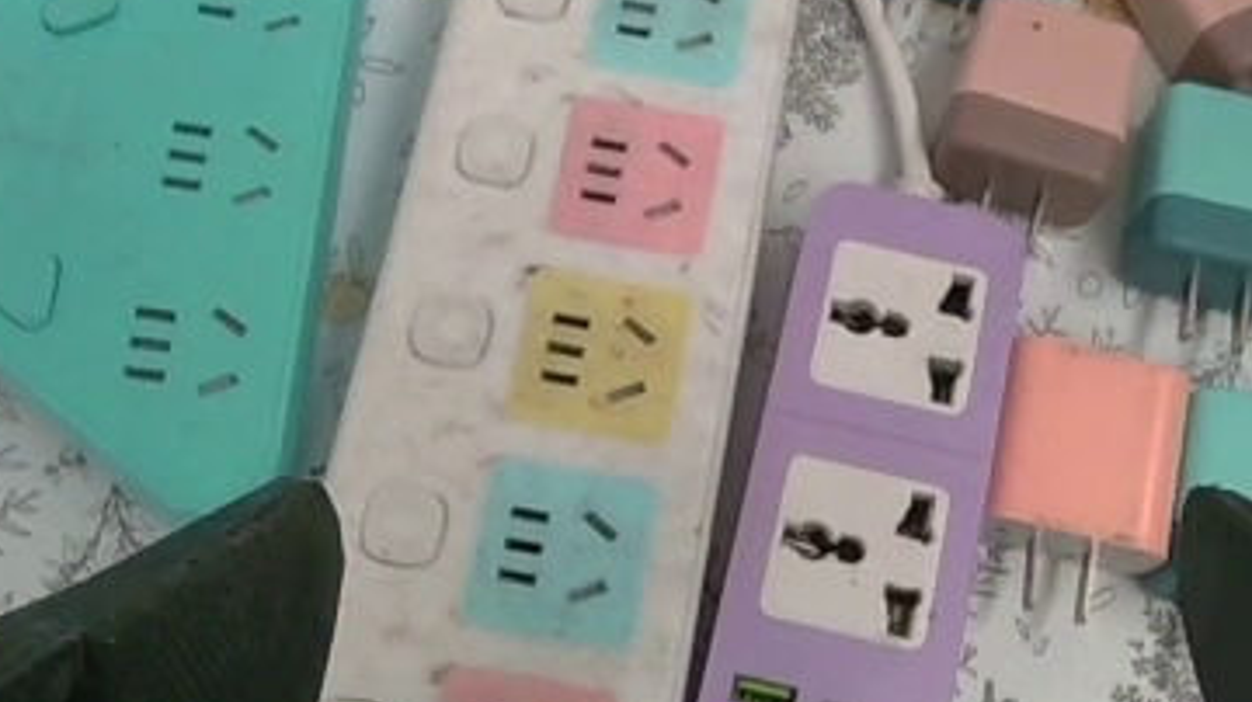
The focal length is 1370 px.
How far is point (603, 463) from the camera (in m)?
0.277
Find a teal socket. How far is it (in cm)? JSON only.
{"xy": [1229, 165], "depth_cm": 31.5}
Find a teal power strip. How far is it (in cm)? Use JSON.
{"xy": [78, 147], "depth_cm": 28.1}
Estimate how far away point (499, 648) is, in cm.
26.4
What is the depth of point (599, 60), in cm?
30.6
